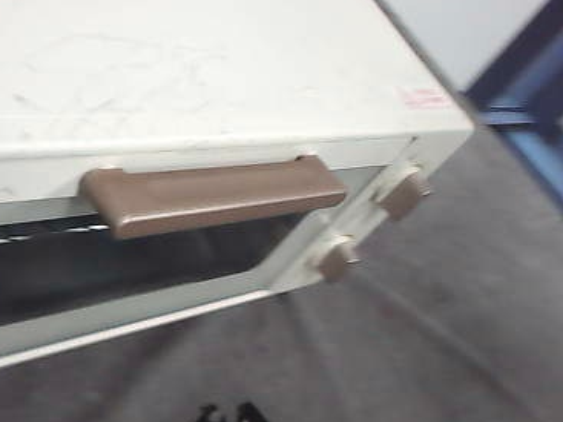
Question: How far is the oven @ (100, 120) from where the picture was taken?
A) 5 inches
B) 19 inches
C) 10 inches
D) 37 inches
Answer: C)

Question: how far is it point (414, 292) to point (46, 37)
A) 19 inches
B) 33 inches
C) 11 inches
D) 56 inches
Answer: A)

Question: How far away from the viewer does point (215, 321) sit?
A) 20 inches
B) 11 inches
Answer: A)

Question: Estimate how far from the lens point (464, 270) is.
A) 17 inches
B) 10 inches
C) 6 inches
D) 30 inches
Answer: D)

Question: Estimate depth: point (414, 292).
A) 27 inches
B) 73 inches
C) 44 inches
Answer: A)

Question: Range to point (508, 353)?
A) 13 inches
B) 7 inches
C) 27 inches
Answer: C)

